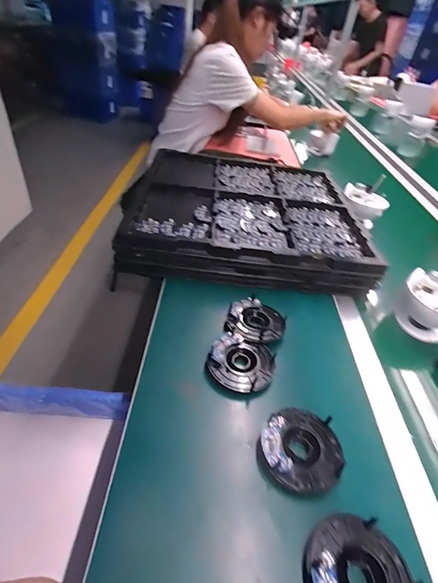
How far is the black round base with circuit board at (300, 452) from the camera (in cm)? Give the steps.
Edges: (300, 408), (300, 497)
Real size ≈ 11.1 cm
Apparent size = 497 − 408 = 89 px
Focal length ≈ 320 px
Depth = focal length × real size ÷ apparent size = 320 × 11.1 ÷ 89 = 39.9 cm
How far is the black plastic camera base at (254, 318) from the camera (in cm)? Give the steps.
Edges: (228, 309), (284, 332)
Real size ≈ 10.7 cm
Apparent size = √((284 − 228)² + (332 − 309)²) = 61 px
Depth = focal length × real size ÷ apparent size = 320 × 10.7 ÷ 61 = 56.1 cm
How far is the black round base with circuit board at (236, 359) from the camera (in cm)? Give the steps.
Edges: (208, 352), (272, 378)
Real size ≈ 10.6 cm
Apparent size = √((272 − 208)² + (378 − 352)²) = 69 px
Depth = focal length × real size ÷ apparent size = 320 × 10.6 ÷ 69 = 49.2 cm
